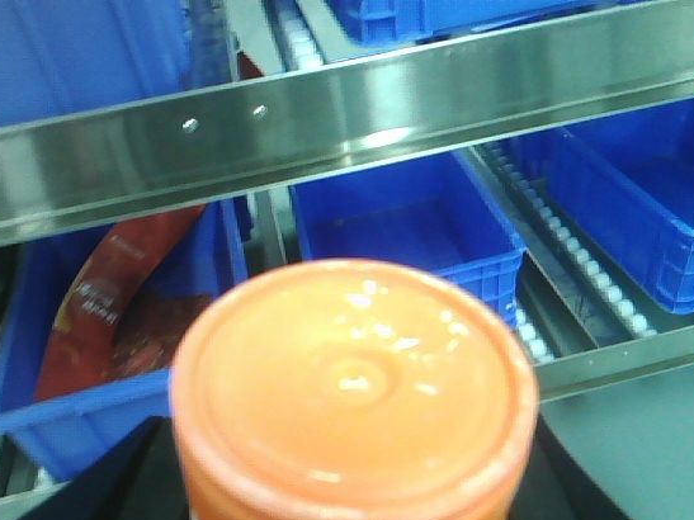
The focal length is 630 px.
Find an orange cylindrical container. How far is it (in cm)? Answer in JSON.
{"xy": [354, 382], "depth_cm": 8.7}
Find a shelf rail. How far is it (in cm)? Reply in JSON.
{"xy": [324, 121], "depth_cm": 53.3}
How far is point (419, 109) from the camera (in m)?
0.55
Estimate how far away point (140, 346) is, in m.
1.18
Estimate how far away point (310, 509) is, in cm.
7.5
